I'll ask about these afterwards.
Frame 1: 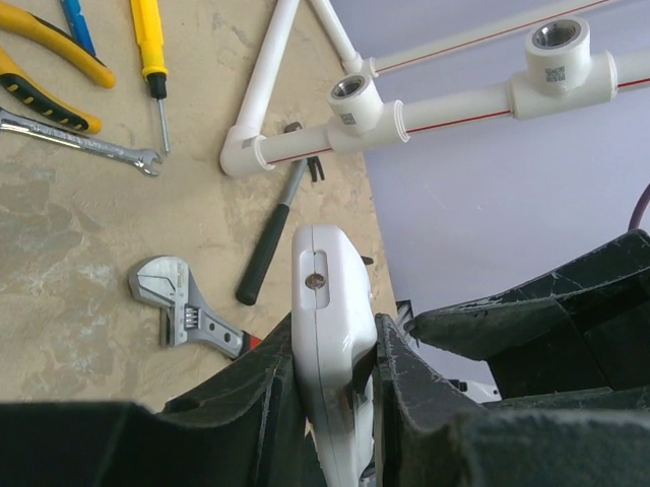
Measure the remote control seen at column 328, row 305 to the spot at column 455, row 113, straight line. About 25cm.
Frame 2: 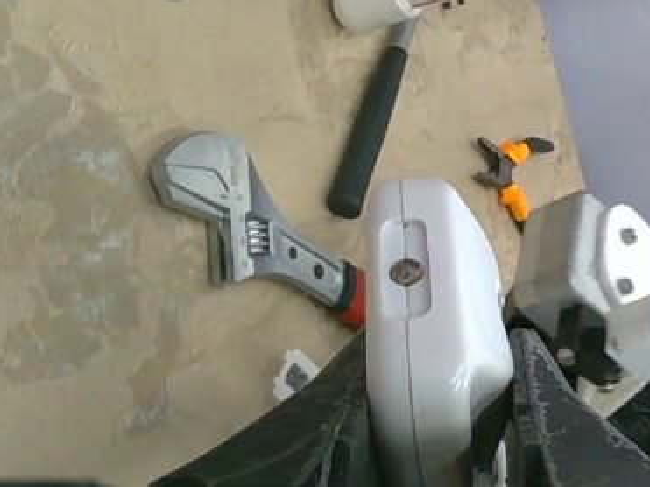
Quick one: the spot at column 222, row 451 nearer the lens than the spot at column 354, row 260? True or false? True.
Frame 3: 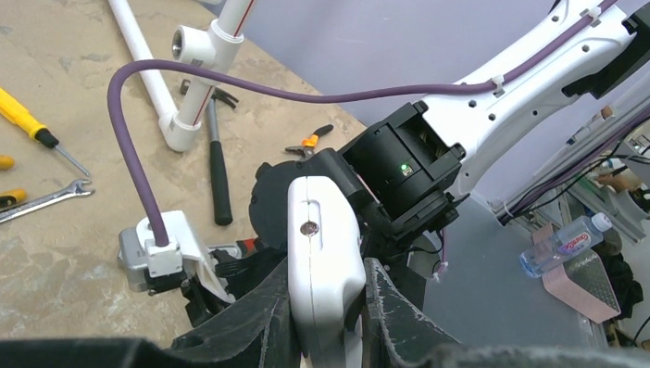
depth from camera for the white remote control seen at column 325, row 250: About 11cm.
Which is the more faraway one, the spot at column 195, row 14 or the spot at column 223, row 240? The spot at column 195, row 14.
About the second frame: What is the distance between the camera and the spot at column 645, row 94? About 74cm.
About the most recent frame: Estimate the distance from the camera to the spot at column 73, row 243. About 39cm.
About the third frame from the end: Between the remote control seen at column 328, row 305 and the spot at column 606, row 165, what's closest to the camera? The remote control seen at column 328, row 305.
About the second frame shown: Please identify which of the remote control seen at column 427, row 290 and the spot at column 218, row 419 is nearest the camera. The remote control seen at column 427, row 290.
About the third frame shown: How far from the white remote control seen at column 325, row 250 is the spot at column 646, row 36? About 34cm.
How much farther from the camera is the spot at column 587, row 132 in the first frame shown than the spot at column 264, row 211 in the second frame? 27cm.
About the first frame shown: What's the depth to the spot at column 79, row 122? About 30cm.
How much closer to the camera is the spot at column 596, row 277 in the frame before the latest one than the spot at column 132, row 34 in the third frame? 38cm.
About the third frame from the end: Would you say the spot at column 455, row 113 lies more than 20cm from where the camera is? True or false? True.
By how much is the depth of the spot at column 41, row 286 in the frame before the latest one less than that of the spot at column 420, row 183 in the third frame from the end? 48cm.
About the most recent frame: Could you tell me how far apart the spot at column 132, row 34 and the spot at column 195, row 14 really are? About 19cm.
